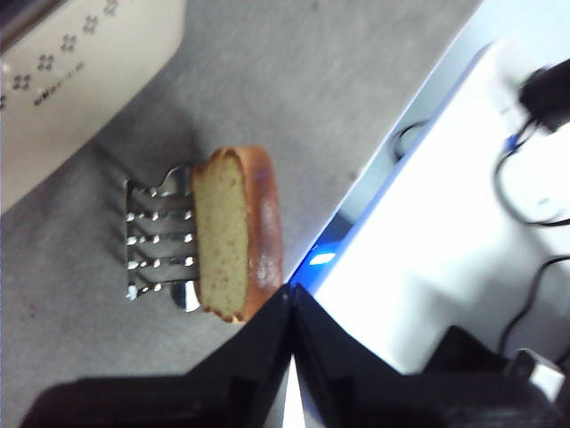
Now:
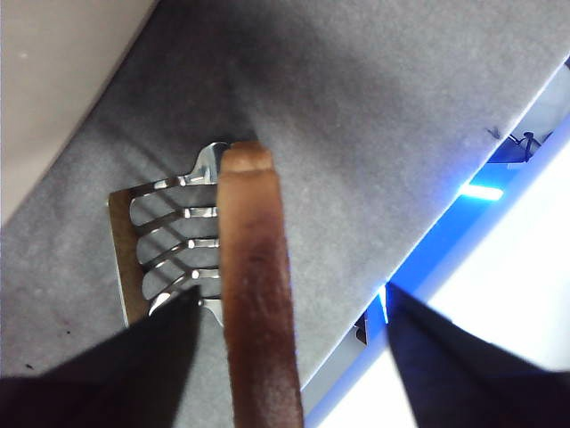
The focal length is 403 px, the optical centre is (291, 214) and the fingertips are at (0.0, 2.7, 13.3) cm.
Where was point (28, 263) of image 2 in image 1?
[5, 253]
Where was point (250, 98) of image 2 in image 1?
[207, 141]
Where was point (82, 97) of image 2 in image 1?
[99, 122]
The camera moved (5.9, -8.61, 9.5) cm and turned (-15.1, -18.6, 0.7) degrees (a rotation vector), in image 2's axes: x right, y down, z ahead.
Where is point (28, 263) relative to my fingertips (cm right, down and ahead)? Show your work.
Same point in image 1: (5, 253)
Lens distortion: small
Corrected for the turn = (5, 253) rotated by (15.1, 18.6, -0.7) degrees = (168, 150)
Shift in x = 168 - 28 = 140 px
Pixels from centre = 168 - 291 = -123 px
Depth = (focal length * move right - pixels from centre * move ahead) / shift = (403 * 5.9 - (-123) * 9.5) / 140 = (2377.7 - (-1168.5)) / 140 = 3546.2 / 140 = 25.3 cm
Right of the camera = (x - centre x) * depth / focal length = (28 - 291) * 25.3 / 403 = -16.5 cm
Down from the camera = (y - centre y) * depth / focal length = (263 - 214) * 25.3 / 403 = 3.1 cm
From the fingertips = (right, down, depth) - fingertips = (-16.5, 3.1, 25.3) - (0.0, 2.7, 13.3) = (-16.5, 0.4, 12.0) cm
Between the fingers? no
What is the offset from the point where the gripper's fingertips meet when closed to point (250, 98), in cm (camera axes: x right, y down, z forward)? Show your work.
Same point in image 1: (207, 141)
Lens distortion: small
Corrected for the turn = (207, 141) rotated by (15.1, 18.6, -0.7) degrees = (337, 25)
Shift in x = 337 - 250 = 87 px
Pixels from centre = 337 - 291 = 46 px
Depth = (focal length * move right - pixels from centre * move ahead) / shift = (403 * 5.9 - 46 * 9.5) / 87 = (2377.7 - 437) / 87 = 1940.7 / 87 = 22.3 cm
Right of the camera = (x - centre x) * depth / focal length = (250 - 291) * 22.3 / 403 = -2.3 cm
Down from the camera = (y - centre y) * depth / focal length = (98 - 214) * 22.3 / 403 = -6.4 cm
From the fingertips = (right, down, depth) - fingertips = (-2.3, -6.4, 22.3) - (0.0, 2.7, 13.3) = (-2.3, -9.1, 9.0) cm
Between the fingers? no
